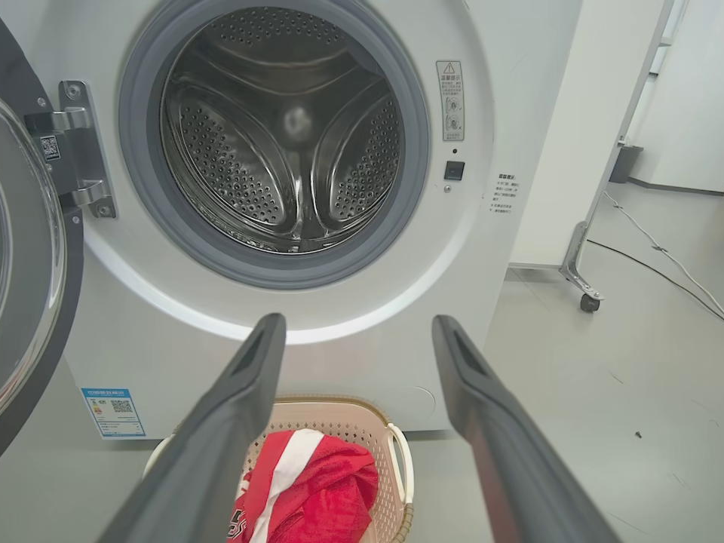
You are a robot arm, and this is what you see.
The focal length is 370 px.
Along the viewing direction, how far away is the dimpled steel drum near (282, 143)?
73.6 cm.
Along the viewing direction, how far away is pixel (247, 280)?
48.3 cm.
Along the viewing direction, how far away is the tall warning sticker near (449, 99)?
40.4 cm.
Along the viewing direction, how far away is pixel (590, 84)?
97.5 cm.
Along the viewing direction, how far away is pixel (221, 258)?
46.5 cm.
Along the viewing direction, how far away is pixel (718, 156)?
279.3 cm.
